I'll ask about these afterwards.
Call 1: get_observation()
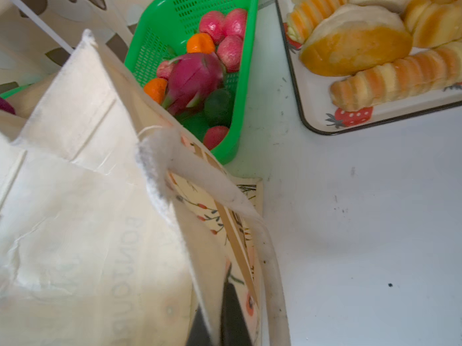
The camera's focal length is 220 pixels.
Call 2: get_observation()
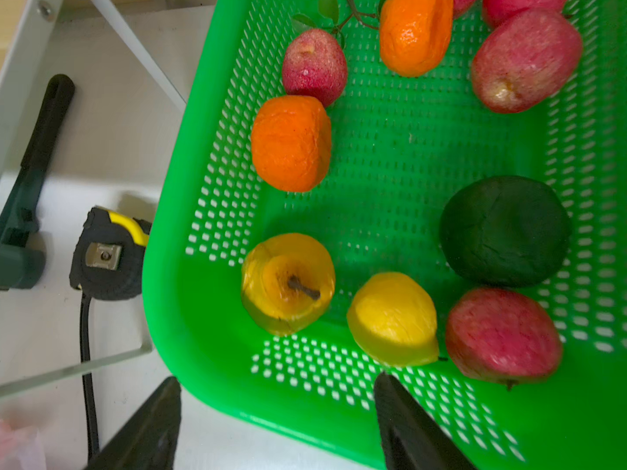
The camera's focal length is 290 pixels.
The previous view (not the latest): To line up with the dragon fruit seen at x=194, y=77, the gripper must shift left.
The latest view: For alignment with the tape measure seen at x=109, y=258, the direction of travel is left.
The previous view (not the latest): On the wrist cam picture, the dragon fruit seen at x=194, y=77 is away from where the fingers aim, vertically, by 0.049 m up.
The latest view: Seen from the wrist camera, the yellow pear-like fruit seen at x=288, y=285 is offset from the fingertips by 0.006 m to the right.
